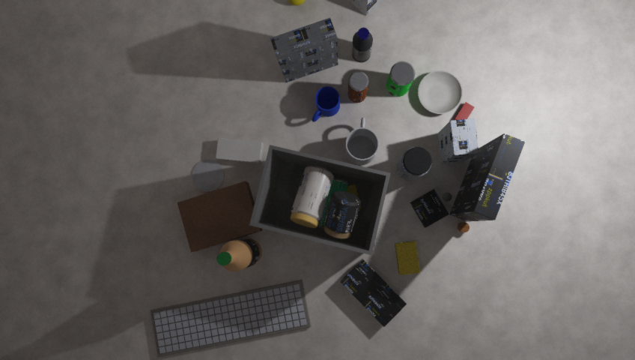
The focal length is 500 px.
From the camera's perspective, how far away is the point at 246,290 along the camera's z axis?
1395mm

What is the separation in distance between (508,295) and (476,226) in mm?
205

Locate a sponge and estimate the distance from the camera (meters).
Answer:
(407, 258), 1.361 meters

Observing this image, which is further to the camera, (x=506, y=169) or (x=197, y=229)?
(x=197, y=229)

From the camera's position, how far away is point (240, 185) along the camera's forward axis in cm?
137.9

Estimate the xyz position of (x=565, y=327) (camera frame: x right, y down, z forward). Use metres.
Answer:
(0.671, 0.398, 1.346)

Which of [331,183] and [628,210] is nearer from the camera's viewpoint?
[331,183]

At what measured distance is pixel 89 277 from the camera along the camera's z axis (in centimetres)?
142.4

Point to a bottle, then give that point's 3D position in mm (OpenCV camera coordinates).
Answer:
[362,45], at (119, -358, 1326)

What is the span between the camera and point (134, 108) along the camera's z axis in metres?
1.466

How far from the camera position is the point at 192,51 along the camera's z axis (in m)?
1.473

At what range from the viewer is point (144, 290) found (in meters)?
1.413

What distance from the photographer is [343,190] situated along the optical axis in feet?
4.200

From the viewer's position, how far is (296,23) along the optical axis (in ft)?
4.809

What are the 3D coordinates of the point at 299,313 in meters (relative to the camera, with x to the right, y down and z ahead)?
(-0.048, 0.367, 1.368)

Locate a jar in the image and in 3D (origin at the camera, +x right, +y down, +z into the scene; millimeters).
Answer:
(311, 196), at (-14, 41, 1209)

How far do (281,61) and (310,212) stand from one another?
0.395m

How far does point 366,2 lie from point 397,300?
817 mm

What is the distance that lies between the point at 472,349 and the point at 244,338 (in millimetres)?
624

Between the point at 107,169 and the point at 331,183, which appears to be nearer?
the point at 331,183
